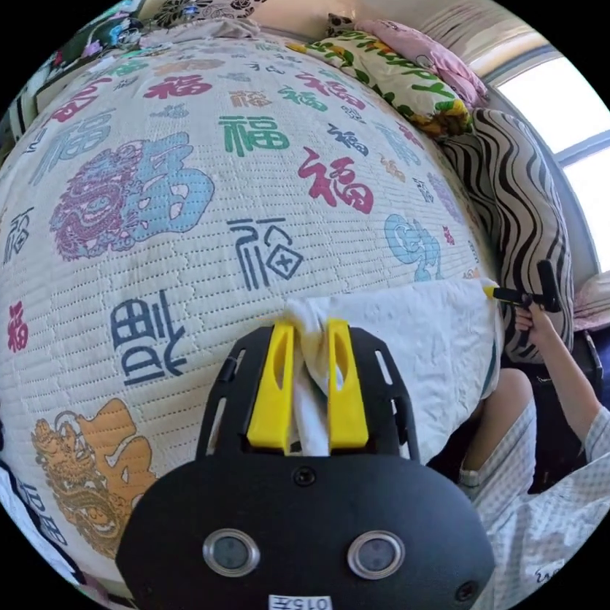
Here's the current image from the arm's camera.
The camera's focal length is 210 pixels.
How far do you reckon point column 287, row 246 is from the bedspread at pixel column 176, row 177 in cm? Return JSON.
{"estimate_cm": 17.0}
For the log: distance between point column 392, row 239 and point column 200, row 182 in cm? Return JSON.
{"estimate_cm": 29.5}
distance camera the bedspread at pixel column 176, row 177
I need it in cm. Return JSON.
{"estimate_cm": 19.7}
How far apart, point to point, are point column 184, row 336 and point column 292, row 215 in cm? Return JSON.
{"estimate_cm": 18.6}
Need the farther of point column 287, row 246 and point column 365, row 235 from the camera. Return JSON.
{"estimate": "point column 365, row 235"}
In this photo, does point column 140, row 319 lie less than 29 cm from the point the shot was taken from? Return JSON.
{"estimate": true}
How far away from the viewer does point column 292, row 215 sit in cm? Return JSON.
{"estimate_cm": 24.5}
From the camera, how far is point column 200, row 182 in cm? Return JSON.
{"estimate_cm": 20.8}
